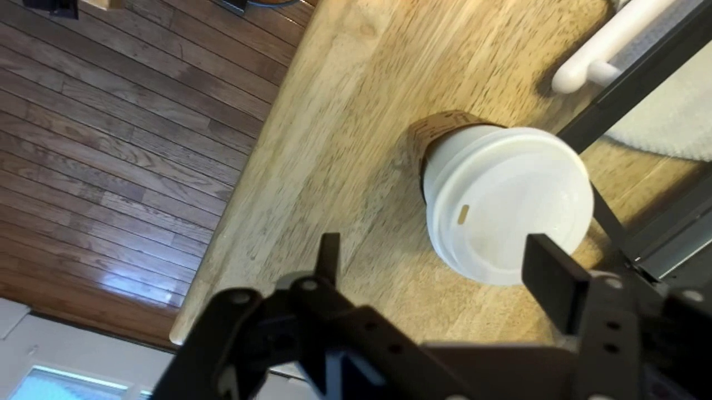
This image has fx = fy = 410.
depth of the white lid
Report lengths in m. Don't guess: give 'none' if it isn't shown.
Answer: Around 0.203 meters
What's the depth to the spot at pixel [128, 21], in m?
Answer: Around 1.099 meters
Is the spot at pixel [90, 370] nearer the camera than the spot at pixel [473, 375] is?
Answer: No
